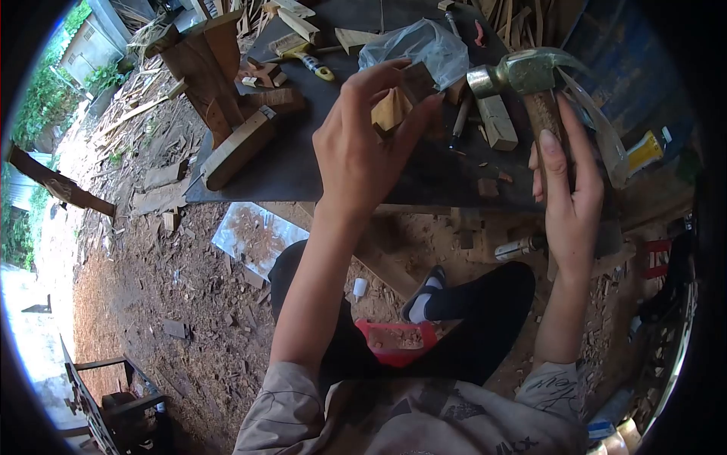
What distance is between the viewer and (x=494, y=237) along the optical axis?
0.884 meters

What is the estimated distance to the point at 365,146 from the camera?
0.494 ft

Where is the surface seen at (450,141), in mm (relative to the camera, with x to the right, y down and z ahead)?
(119, -113, 272)

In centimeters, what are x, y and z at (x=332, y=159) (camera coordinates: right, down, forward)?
(-2.0, -5.3, 17.4)

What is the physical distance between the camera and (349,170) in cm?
17.2

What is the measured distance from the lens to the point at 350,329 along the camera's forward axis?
0.424 m

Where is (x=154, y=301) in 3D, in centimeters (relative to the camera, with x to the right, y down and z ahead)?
(-142.4, 50.9, 109.4)

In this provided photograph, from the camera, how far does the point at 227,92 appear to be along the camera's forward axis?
21.9 centimetres

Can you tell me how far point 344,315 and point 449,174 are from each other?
0.307 meters

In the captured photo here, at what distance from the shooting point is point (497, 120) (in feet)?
0.833

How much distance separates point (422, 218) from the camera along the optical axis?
1059 millimetres

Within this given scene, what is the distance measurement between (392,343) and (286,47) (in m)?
1.128

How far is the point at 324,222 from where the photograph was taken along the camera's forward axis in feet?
0.754

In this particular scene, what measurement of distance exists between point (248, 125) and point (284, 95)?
0.227 ft

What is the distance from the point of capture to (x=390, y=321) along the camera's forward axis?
1.005 m

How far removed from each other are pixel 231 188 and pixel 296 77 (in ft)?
0.715
